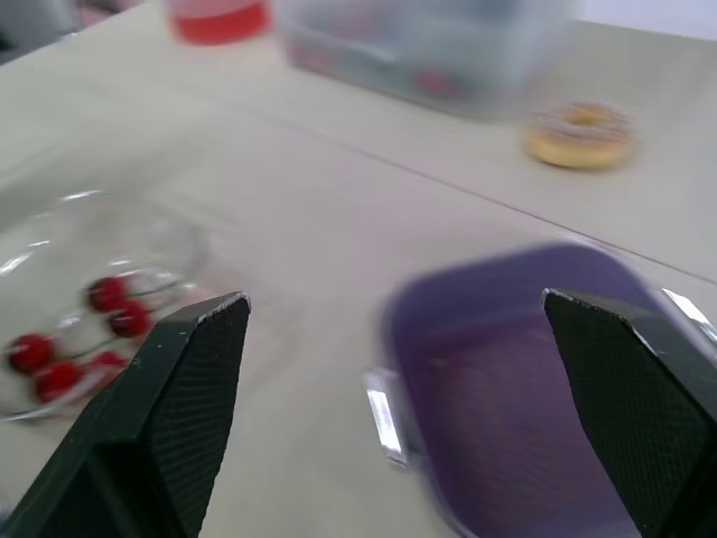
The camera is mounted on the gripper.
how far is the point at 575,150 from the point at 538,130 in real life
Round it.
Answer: 4 centimeters
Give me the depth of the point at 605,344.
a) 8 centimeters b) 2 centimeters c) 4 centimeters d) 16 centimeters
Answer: a
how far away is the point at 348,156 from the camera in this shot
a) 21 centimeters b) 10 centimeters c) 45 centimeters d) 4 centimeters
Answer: c
